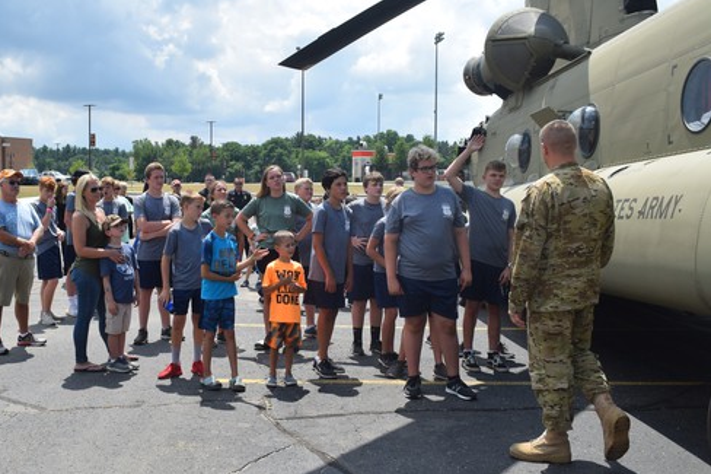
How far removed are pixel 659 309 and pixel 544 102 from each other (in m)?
3.11

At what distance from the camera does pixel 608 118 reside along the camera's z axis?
6.41 m

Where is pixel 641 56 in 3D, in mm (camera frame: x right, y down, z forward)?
(2392, -1511, 5993)

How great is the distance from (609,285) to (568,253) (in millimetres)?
1026

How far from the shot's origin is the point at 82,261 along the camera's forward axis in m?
6.03

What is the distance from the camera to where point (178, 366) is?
5.91 meters

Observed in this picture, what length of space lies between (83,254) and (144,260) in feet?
4.44

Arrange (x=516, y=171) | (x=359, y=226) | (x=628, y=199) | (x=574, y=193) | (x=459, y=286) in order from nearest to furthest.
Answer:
(x=574, y=193) → (x=628, y=199) → (x=459, y=286) → (x=359, y=226) → (x=516, y=171)

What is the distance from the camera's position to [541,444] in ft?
13.5

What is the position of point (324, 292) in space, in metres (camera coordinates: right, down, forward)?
(-0.27, 0.48, 6.18)

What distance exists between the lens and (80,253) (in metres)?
5.88

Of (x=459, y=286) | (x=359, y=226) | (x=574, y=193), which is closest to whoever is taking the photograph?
(x=574, y=193)

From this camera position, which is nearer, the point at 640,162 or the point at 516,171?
the point at 640,162

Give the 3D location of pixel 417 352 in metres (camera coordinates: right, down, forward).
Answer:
(0.46, 0.86, 5.33)

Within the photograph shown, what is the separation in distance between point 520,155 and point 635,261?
4305mm

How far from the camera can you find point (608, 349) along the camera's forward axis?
709 cm

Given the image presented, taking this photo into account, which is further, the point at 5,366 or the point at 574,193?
the point at 5,366

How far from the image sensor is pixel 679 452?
428 centimetres

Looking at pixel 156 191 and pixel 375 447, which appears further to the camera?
pixel 156 191

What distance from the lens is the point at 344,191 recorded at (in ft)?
21.0

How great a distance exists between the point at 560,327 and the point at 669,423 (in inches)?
52.4

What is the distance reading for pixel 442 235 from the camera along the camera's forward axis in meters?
5.23

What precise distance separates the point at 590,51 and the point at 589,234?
4053 mm
